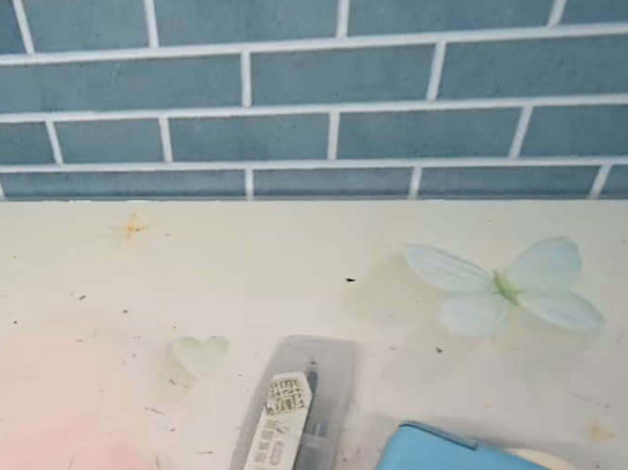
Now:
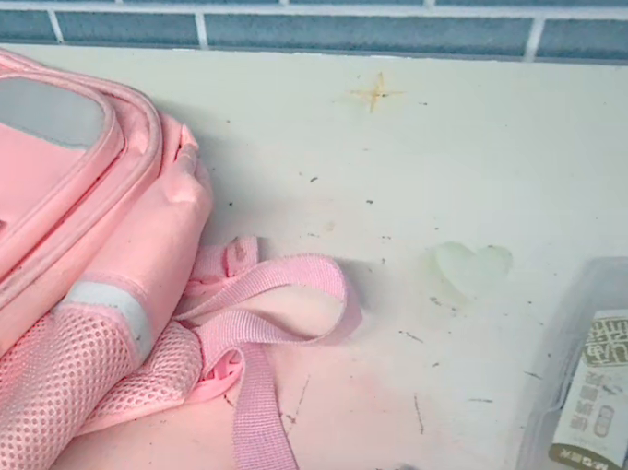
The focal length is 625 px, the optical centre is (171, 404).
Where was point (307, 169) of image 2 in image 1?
[78, 289]
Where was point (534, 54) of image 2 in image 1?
[252, 194]
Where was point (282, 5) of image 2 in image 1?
[59, 164]
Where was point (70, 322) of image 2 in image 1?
moved
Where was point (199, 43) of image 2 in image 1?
out of view
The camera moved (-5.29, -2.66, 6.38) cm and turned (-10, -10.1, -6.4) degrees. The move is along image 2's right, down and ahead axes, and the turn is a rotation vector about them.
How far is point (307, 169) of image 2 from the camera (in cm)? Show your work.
Same point in image 1: (78, 289)
Lens distortion: small, but non-square pixels can throw off triangulation
Depth by eye: about 34.9 cm
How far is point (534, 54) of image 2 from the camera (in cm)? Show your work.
Same point in image 1: (252, 194)
Lens distortion: small, but non-square pixels can throw off triangulation
Depth by eye: about 38.7 cm
